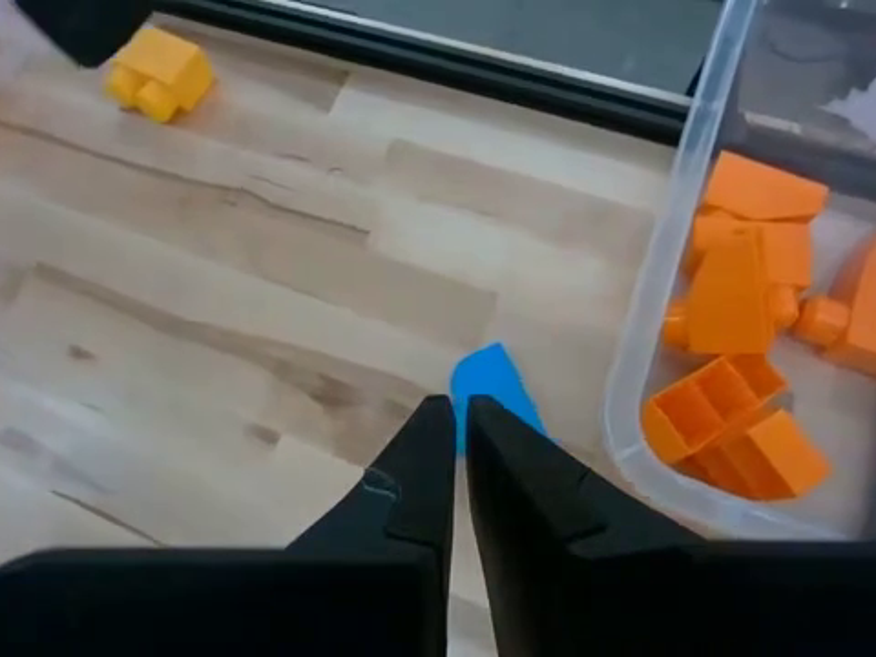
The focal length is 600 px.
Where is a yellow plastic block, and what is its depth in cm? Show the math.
Pixel: (163, 72)
Opposite edges: (145, 111), (178, 36)
Apparent span = √((178 − 145)² + (111 − 36)²) = 82 px
Actual span ≈ 6.1 cm
Distance from the camera = focal length × actual span / apparent span = 600 × 6.1 / 82 = 44.6 cm
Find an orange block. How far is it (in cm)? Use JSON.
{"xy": [867, 322], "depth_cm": 32.0}
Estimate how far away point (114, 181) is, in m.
0.440
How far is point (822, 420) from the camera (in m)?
0.333
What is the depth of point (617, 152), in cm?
40.3
